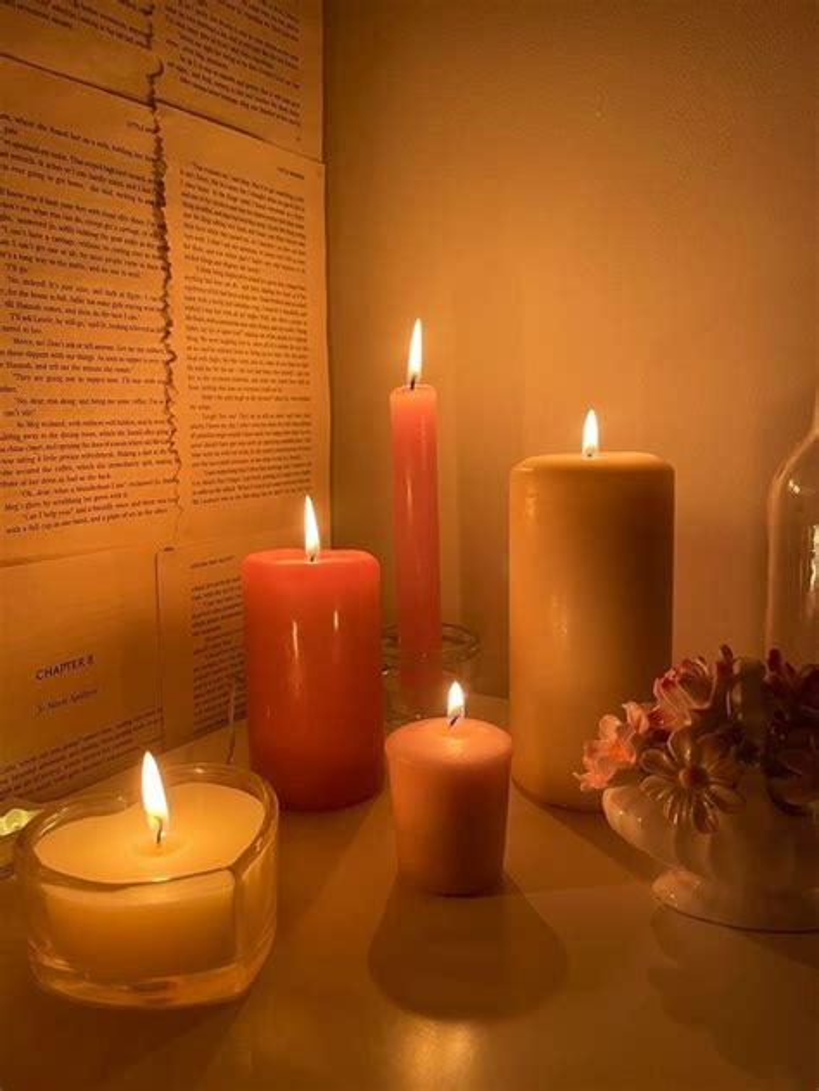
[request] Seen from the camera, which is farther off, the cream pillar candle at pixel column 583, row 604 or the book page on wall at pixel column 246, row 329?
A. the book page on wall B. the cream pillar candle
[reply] A
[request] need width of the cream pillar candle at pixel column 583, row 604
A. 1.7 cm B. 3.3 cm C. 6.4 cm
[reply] C
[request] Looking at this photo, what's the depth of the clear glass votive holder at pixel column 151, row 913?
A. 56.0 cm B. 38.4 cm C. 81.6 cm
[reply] B
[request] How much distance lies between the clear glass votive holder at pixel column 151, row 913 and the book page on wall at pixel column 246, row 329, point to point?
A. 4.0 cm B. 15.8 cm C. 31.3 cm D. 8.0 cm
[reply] C
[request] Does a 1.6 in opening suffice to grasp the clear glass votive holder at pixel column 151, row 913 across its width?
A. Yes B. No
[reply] B
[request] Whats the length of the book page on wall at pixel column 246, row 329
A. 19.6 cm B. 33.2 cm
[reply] A
